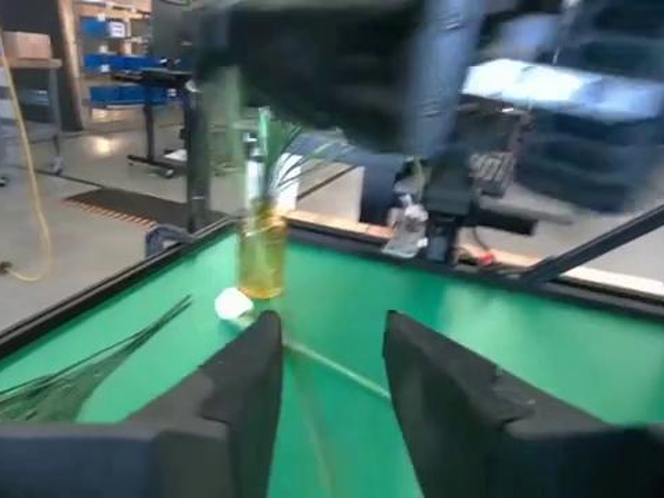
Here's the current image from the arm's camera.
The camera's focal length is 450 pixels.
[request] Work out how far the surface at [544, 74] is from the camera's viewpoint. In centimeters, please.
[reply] I'd estimate 14.3 cm.
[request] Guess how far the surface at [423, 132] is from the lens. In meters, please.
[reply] 0.143 m or so.
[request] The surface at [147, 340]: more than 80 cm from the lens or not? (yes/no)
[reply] no
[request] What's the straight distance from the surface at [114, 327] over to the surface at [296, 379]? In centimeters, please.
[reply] Straight line: 22.0 cm.
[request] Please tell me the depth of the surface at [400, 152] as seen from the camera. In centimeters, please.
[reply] About 14.6 cm from the camera.
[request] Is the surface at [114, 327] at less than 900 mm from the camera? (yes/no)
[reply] yes
